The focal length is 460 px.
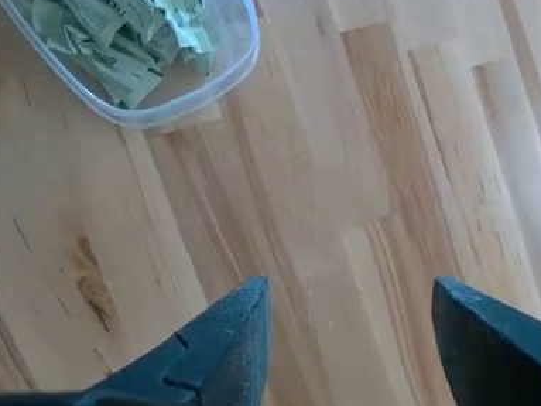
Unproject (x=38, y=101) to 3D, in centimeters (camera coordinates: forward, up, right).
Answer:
(24.1, 5.1, -11.5)

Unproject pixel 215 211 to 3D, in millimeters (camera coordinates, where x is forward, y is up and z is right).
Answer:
(261, -5, -30)

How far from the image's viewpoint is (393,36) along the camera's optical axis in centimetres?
29.7

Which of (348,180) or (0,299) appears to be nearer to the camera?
(0,299)

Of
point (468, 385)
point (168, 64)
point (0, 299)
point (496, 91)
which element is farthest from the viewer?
point (496, 91)

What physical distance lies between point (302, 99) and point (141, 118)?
0.09 meters

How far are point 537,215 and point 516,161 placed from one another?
4.4 cm

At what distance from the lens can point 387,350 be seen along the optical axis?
0.28 metres

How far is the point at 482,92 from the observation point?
0.31 m

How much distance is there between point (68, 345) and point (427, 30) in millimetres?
289

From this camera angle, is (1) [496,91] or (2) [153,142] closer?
(2) [153,142]

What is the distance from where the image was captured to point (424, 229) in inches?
11.63

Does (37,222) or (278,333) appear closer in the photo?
(37,222)

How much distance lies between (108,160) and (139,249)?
49 mm

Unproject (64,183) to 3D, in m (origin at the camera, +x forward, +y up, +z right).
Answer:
(0.241, 0.010, -0.104)

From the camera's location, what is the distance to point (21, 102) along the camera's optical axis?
0.24 metres

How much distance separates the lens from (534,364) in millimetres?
62

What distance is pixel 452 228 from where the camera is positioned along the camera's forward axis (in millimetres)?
301

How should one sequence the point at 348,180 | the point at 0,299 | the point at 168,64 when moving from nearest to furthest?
1. the point at 0,299
2. the point at 168,64
3. the point at 348,180

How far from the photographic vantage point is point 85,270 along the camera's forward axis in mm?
242

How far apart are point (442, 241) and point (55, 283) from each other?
232 millimetres

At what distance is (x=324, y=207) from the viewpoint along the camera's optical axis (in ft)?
0.91
